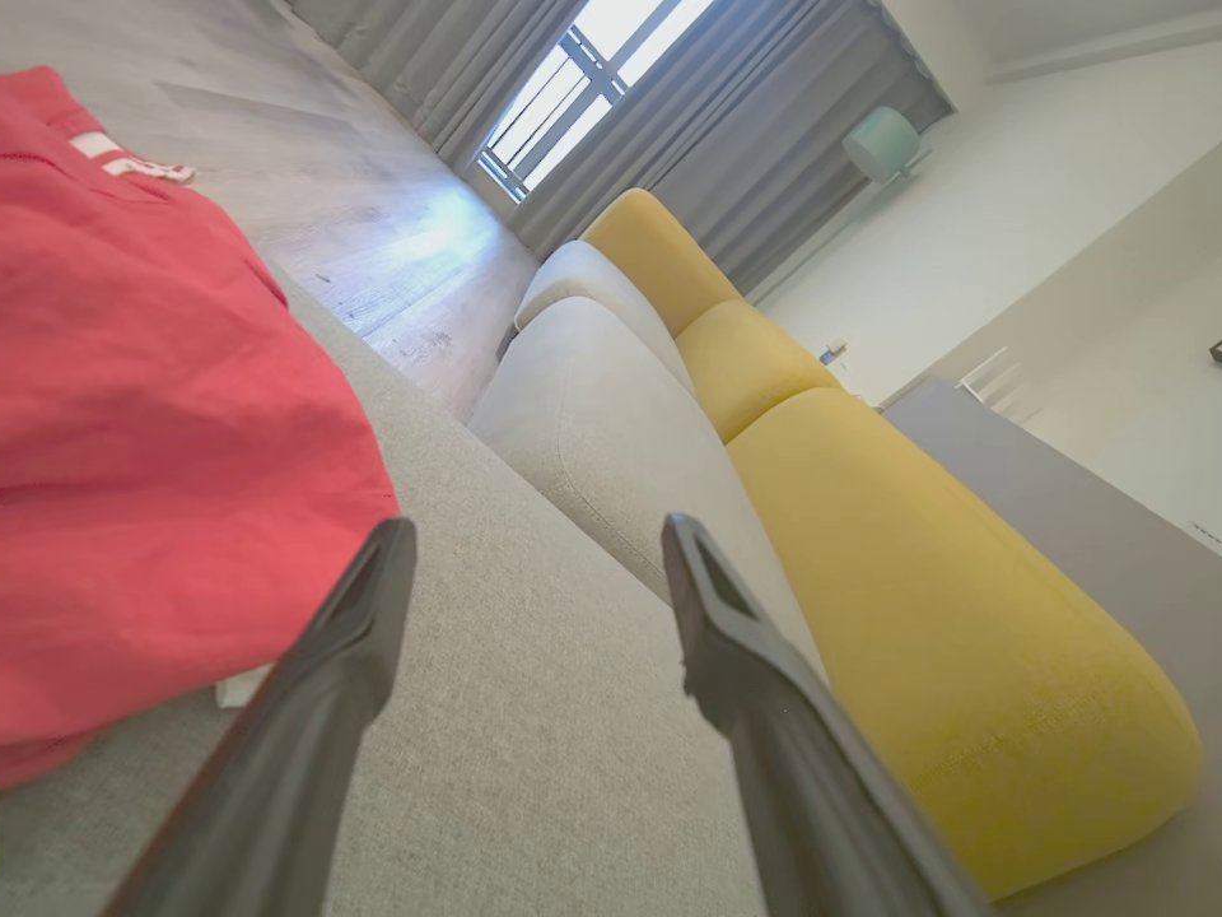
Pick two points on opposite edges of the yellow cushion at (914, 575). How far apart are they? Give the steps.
Actual size ~ 111.1 cm
Endpoints: (781, 404), (1123, 846)
Size in pixels = sqrt((1123 - 781)**2 + (846 - 404)**2) = 559 px
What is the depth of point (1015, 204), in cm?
205.2
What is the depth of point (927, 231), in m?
2.404
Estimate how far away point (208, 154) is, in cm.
131.9
